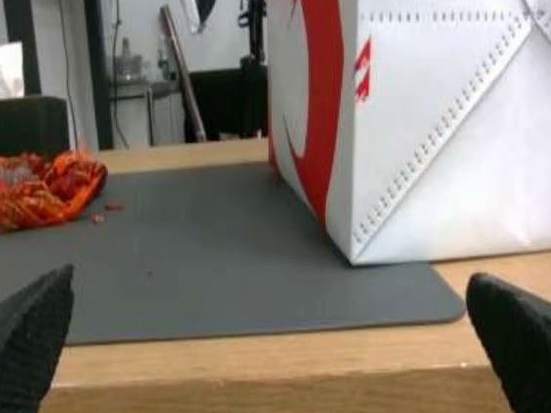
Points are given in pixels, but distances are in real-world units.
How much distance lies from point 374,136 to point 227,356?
0.400 feet

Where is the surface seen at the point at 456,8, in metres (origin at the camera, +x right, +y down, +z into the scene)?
(0.090, -0.075, 0.256)

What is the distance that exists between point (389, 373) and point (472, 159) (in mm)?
129

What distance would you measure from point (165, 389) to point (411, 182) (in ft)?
0.514

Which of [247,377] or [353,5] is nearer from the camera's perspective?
[247,377]

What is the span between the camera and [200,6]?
138.6 cm

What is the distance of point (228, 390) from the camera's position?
17.3 centimetres

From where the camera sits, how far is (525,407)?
0.338 ft

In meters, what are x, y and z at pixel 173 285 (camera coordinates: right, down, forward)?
(-0.056, 0.033, 0.254)

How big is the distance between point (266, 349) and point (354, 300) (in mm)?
54

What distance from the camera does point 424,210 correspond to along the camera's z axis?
0.867 feet

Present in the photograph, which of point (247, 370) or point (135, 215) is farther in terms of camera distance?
point (135, 215)

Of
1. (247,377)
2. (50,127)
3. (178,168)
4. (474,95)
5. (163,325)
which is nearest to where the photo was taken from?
(247,377)

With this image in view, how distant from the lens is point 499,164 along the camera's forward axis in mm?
269

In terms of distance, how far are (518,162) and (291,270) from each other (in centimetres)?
12.9

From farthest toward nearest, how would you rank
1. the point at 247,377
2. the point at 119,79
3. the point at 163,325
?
the point at 119,79 > the point at 163,325 > the point at 247,377

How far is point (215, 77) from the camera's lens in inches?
110.44

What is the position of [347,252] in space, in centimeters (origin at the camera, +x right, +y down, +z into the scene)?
(3.9, 2.0, 26.6)

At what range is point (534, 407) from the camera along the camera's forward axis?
0.329 ft

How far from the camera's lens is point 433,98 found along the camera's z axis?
259mm

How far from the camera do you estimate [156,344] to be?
198mm

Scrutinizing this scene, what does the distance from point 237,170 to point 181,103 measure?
2.348 meters

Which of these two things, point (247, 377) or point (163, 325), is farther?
point (163, 325)
